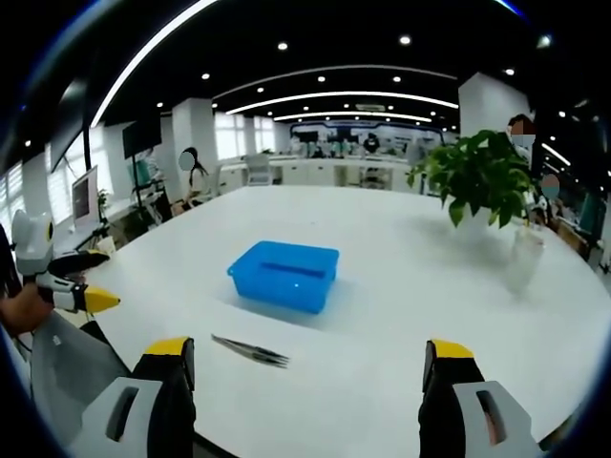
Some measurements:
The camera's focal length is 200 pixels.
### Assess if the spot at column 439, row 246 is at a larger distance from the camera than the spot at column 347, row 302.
yes

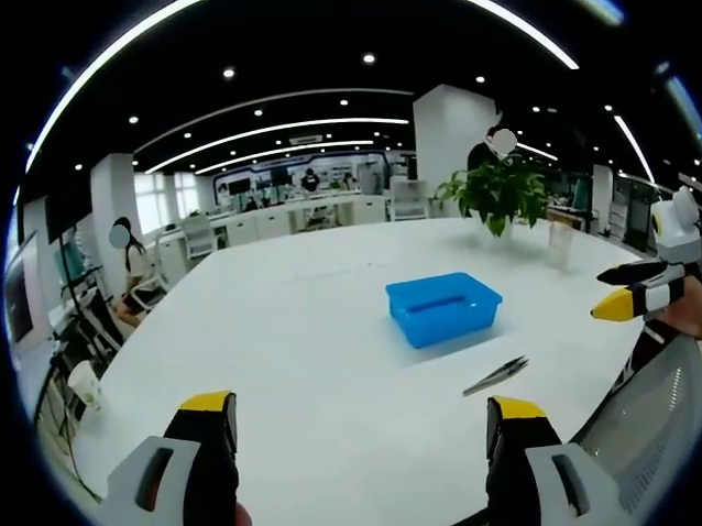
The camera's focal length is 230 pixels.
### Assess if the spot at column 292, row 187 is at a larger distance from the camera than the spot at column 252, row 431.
yes

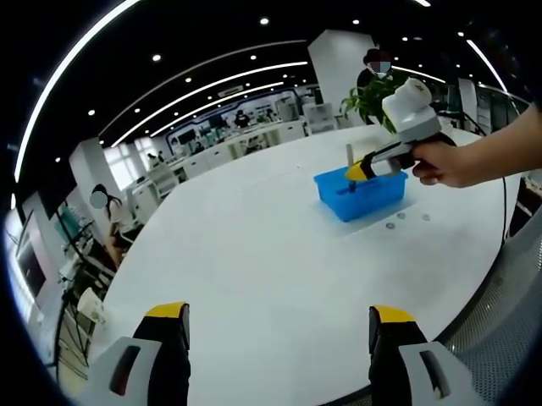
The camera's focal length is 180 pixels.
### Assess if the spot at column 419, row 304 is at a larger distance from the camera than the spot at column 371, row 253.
no

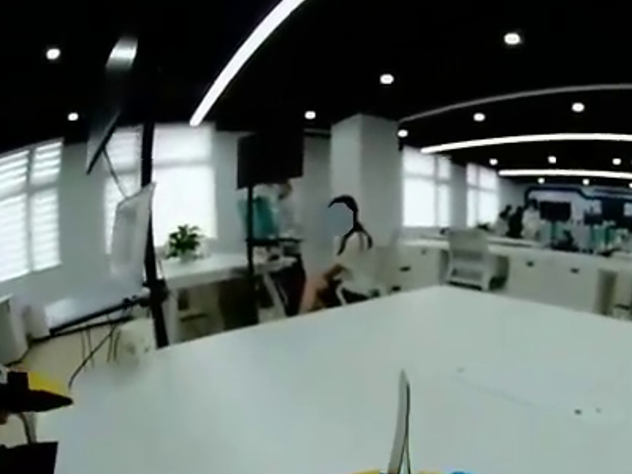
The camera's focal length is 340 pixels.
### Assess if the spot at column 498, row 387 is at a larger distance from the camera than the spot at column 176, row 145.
no

